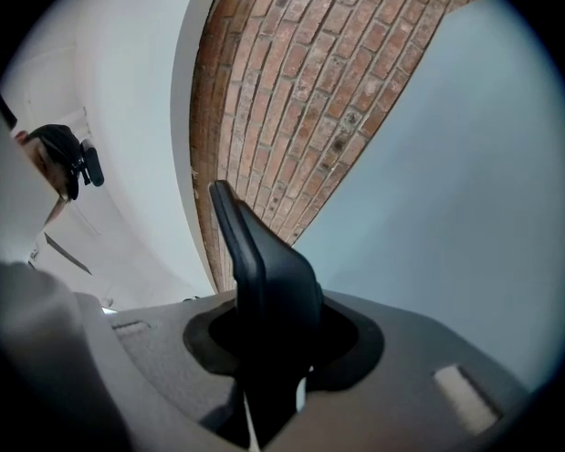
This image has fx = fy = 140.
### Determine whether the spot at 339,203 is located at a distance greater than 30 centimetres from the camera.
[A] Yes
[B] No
[A]

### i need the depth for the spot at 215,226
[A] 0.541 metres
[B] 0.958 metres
[B]

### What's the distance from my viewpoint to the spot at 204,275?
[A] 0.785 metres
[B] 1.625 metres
[B]

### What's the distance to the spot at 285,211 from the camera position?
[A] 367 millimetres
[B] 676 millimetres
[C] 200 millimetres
[B]

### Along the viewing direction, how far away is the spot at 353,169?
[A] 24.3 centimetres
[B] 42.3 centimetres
[B]

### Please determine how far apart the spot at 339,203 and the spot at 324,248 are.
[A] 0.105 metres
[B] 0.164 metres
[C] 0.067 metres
[B]

